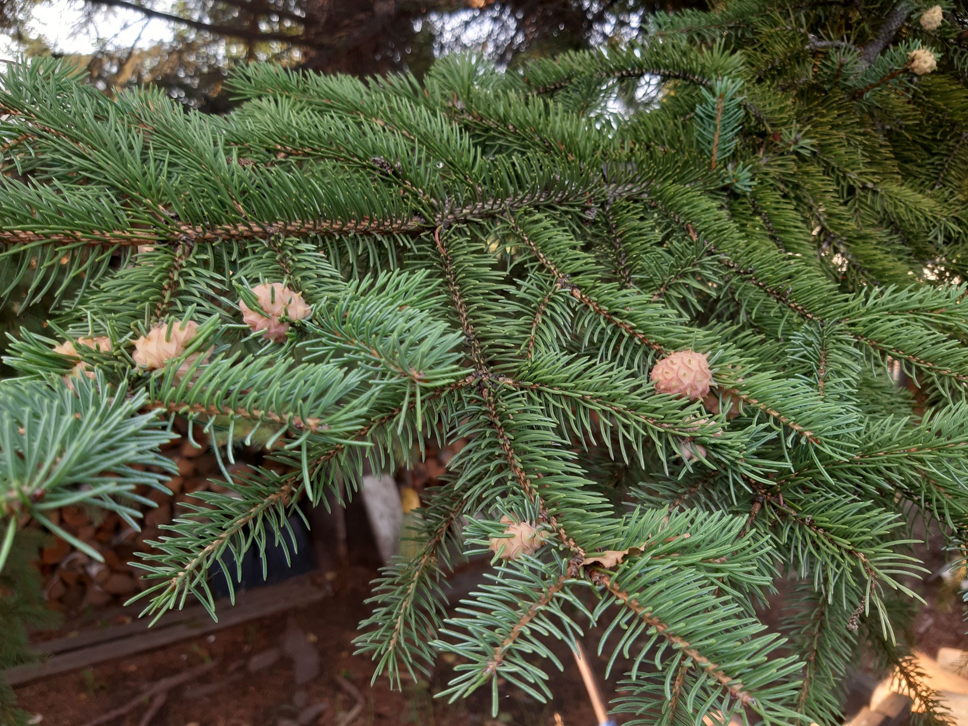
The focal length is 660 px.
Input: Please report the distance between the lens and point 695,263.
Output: 0.327 m.
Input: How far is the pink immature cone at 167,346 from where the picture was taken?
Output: 0.233 m.
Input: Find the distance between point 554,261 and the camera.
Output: 0.309 m.
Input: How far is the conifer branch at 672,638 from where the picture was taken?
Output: 0.233 m.
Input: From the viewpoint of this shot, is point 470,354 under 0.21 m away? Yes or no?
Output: No.
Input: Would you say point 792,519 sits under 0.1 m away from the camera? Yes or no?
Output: No.
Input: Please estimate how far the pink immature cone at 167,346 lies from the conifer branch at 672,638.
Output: 0.206 m.
